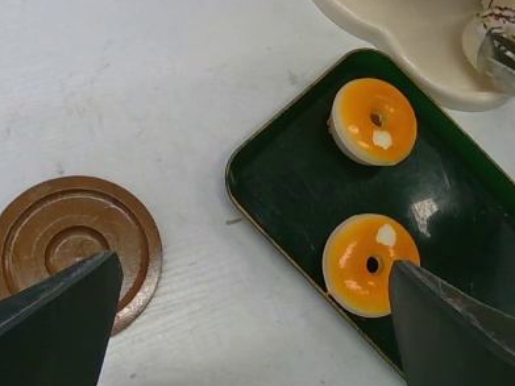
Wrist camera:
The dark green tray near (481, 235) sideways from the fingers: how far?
right by 0.171 m
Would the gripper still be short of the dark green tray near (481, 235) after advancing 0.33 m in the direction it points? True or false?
false
